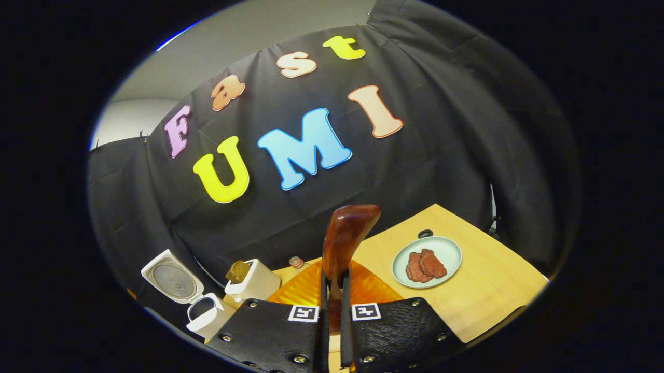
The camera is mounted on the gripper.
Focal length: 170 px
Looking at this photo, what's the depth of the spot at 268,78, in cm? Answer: Around 62.3 centimeters.
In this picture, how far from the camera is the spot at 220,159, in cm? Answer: Around 68.8 centimeters.
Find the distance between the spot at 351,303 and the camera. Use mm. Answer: Around 73 millimeters.
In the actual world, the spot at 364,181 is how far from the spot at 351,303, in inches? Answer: Around 27.0 inches.
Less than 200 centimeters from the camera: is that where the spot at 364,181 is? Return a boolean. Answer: True
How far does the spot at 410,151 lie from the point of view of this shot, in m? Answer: Around 0.705 meters.
